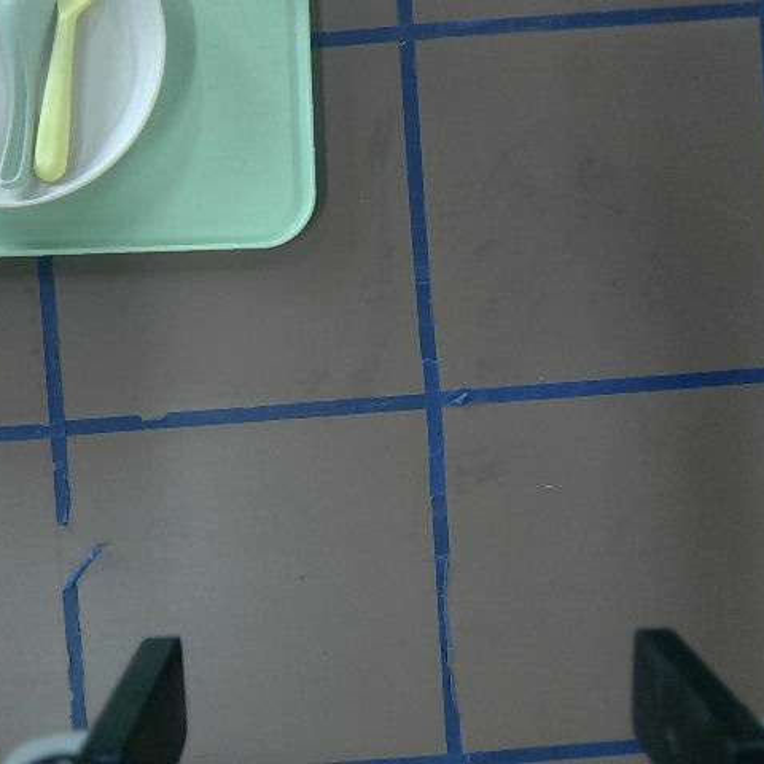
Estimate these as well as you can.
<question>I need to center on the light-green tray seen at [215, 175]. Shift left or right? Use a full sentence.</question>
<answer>Compared with the jaws, the light-green tray is off to the left.</answer>
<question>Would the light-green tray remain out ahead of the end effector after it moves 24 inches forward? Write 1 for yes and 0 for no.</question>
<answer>0</answer>
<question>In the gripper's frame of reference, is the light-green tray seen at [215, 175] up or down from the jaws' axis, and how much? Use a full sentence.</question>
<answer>In the end effector's frame, the vertical correction needed to align with the light-green tray seen at [215, 175] is 6.3 inches up.</answer>
